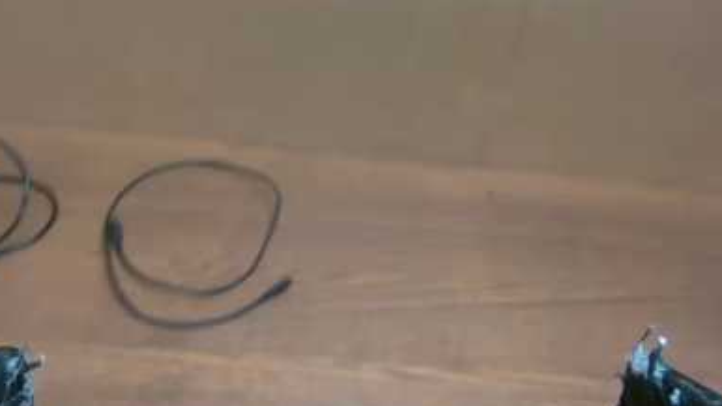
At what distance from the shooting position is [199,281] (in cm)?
61.4

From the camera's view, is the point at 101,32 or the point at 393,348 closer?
the point at 393,348

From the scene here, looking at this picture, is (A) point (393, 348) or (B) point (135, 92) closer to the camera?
(A) point (393, 348)

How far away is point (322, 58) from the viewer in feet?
2.60

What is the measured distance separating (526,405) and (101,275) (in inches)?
16.60

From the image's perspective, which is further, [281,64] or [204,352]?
[281,64]

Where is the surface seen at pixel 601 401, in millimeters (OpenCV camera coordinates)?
(220, 182, 576)

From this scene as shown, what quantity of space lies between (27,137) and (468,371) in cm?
62.3

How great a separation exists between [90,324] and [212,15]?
0.40 metres

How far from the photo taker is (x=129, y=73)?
77.9cm

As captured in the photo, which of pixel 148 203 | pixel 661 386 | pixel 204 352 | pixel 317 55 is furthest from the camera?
pixel 317 55

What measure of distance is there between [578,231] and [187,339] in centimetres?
51.1

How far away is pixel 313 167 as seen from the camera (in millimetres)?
826

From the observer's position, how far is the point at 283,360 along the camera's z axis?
553mm

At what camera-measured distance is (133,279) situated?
60.1 cm

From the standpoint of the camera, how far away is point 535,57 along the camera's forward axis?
2.668 ft

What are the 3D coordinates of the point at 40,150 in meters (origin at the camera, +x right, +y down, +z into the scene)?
(-0.411, -0.067, 0.756)

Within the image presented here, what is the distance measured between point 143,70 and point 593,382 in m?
0.64

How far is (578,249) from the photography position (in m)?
0.77

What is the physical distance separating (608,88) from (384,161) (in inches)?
12.86

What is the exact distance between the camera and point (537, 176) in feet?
2.97

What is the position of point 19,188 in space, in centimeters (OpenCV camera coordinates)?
(-39.7, -1.7, 68.6)

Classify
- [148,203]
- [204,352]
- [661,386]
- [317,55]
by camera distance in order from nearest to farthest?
1. [661,386]
2. [204,352]
3. [148,203]
4. [317,55]
